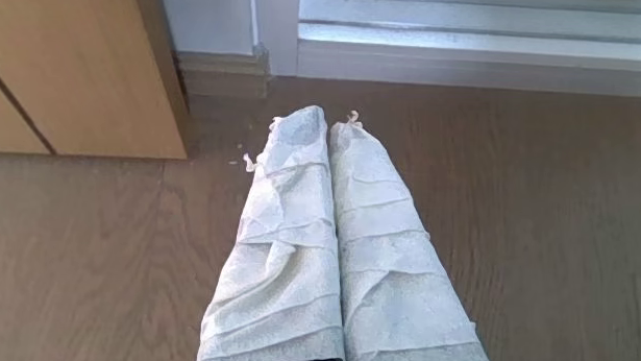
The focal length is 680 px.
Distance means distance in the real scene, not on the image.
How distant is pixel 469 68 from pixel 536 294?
27.0 cm

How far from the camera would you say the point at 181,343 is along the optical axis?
0.71 meters

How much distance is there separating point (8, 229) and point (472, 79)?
57.5 centimetres

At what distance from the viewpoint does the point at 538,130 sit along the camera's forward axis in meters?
0.84

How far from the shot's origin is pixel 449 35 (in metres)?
0.80

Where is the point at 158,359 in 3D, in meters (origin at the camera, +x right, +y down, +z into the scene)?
(-0.171, 0.189, 0.705)

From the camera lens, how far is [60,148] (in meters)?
0.74

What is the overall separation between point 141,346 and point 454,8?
52.3cm

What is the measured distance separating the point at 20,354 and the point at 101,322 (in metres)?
0.09

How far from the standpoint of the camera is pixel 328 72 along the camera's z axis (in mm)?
832

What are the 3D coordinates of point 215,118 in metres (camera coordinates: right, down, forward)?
(-0.129, -0.075, 0.811)

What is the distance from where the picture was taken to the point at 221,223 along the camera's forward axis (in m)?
0.76

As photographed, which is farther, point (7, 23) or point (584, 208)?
point (584, 208)

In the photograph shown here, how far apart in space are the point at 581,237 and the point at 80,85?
0.56m

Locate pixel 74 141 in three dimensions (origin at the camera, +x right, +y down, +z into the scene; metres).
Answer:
(-0.270, -0.043, 0.720)

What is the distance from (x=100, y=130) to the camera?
2.268ft

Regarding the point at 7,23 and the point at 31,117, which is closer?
the point at 7,23

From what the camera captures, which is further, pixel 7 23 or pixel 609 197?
pixel 609 197

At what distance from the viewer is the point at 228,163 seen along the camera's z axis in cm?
79.1

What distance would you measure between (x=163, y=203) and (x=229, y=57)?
18.4cm

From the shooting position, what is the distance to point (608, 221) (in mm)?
801
